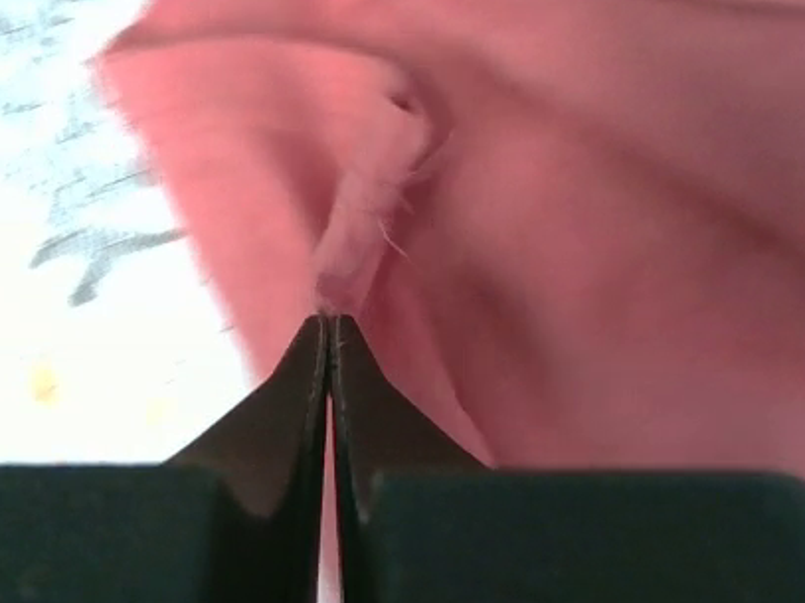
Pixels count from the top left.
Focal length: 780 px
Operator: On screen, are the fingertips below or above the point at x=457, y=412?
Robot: Above
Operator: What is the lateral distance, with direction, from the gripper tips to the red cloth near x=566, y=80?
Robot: Right by 47 mm
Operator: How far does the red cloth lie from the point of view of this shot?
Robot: Approximately 154 mm
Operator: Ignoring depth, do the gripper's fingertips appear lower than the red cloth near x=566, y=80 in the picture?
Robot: Yes
